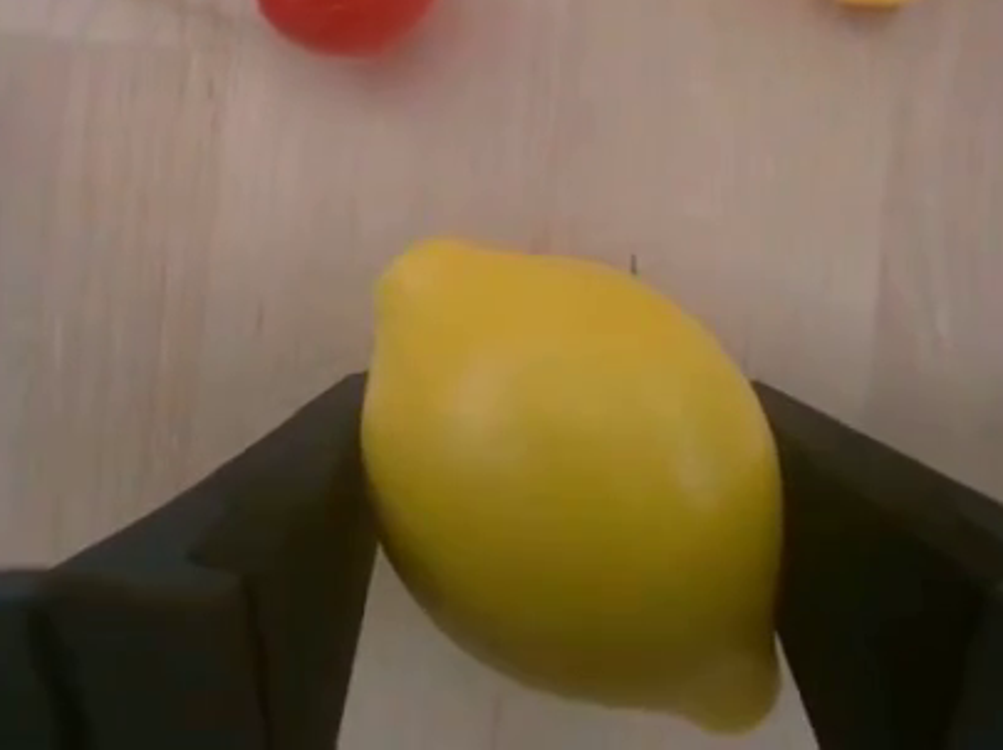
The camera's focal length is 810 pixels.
<question>I'd like to know the width of the lemon near [568, 444]. (Unit: metres) Round it.</question>
<answer>0.04</answer>
<question>How far off is the lemon near [568, 444] from whoever took this picture? (Unit: metres) Round it.</question>
<answer>0.07</answer>
